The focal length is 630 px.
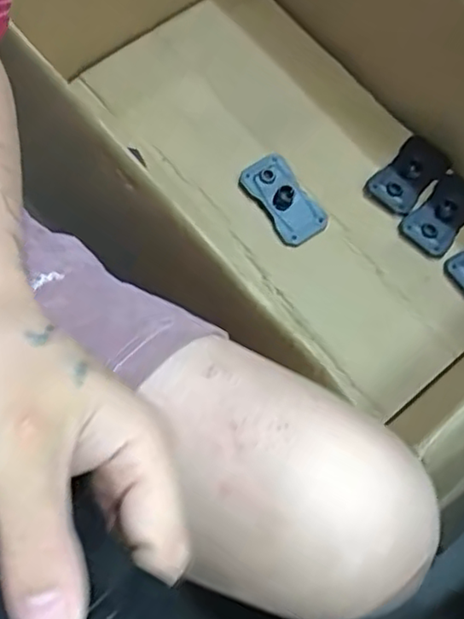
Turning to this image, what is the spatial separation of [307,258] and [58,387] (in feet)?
1.836

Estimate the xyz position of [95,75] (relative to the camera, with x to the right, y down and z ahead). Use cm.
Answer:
(-17.9, -30.6, 81.2)

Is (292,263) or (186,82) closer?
(292,263)

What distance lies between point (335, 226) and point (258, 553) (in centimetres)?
53.6

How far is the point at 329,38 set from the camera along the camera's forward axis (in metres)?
0.852

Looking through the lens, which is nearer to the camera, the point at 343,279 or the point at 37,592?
the point at 37,592

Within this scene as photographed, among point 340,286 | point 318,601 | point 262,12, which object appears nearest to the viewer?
point 318,601

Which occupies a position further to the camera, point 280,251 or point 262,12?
point 262,12

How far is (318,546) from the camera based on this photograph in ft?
0.882

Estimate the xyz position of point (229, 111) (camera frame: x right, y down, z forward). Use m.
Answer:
(-0.004, -0.249, 0.791)

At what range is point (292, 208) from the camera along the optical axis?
2.448 feet

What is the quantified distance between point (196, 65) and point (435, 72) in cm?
29.7

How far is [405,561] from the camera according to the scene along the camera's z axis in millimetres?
289

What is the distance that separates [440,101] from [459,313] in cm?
25.9

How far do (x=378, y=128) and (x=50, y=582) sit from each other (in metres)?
0.747

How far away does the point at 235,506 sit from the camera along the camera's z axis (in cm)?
27.8

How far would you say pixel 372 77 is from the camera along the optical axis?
839 millimetres

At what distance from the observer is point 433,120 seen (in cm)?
79.8

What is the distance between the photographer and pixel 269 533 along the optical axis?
0.272 metres

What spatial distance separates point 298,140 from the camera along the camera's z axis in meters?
0.780

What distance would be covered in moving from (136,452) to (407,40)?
711 millimetres

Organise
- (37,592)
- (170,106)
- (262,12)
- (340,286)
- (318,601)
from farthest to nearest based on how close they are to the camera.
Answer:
(262,12) → (170,106) → (340,286) → (318,601) → (37,592)

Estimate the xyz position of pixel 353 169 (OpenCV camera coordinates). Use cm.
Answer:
(14.8, -17.2, 78.3)
